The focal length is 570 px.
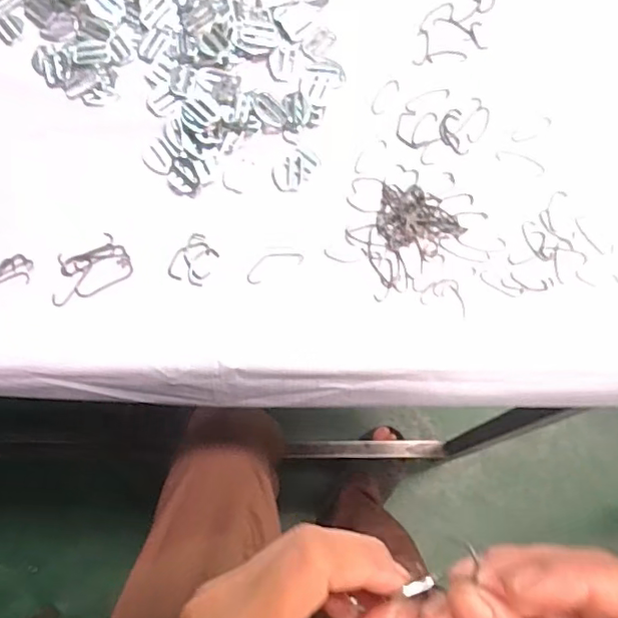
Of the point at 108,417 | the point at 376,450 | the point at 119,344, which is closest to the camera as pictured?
the point at 119,344

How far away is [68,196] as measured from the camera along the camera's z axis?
0.45m

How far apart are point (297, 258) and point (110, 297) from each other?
0.472 ft

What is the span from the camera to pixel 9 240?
0.43 metres

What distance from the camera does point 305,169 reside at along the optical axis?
0.47 metres

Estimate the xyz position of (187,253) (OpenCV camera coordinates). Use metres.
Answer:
(-0.093, -0.042, 0.437)

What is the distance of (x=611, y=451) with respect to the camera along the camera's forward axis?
3.907 ft

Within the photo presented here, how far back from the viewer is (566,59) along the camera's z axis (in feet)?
1.68

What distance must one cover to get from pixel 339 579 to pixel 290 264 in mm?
282

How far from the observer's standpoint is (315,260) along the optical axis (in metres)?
0.44

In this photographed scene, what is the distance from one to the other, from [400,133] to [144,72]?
221 millimetres

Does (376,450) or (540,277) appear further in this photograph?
(376,450)

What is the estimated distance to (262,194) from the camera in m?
0.46

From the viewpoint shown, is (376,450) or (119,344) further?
(376,450)

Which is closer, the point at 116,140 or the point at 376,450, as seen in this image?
the point at 116,140

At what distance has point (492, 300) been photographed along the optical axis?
436 mm

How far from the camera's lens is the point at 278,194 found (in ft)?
1.51

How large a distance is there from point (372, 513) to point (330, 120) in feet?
2.17

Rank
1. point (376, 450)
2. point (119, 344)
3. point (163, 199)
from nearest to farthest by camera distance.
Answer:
1. point (119, 344)
2. point (163, 199)
3. point (376, 450)

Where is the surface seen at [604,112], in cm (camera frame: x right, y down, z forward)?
(24.2, -16.0, 49.8)

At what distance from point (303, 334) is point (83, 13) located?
0.35 meters

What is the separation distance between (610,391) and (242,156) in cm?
32.8

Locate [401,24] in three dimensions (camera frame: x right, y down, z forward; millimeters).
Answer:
(79, -247, 524)
